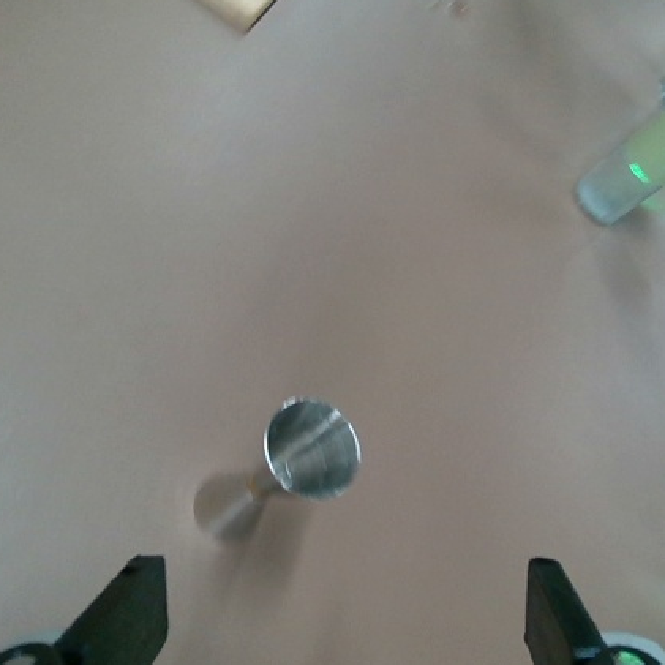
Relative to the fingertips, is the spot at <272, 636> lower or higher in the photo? Lower.
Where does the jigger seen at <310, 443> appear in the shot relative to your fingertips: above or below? Above.
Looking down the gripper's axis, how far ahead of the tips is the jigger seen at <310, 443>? 134 millimeters.
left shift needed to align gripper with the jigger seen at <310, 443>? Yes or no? Yes.
